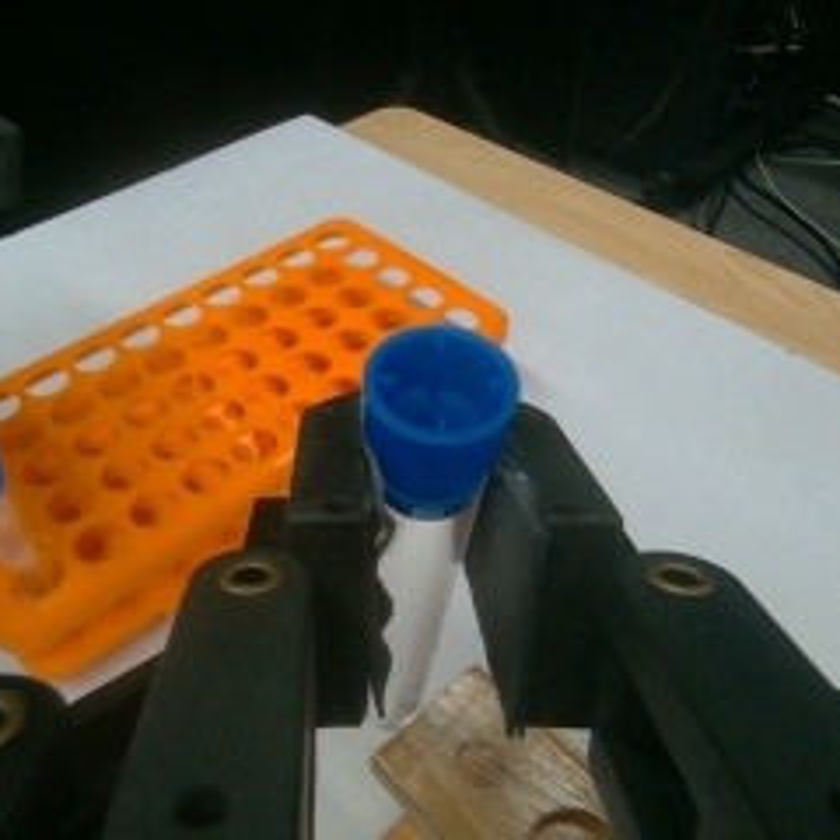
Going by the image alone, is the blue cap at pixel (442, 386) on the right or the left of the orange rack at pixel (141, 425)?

Right

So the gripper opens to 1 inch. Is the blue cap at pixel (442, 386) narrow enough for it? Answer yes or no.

Yes

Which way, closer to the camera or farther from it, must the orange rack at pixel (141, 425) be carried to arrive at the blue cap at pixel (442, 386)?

Closer

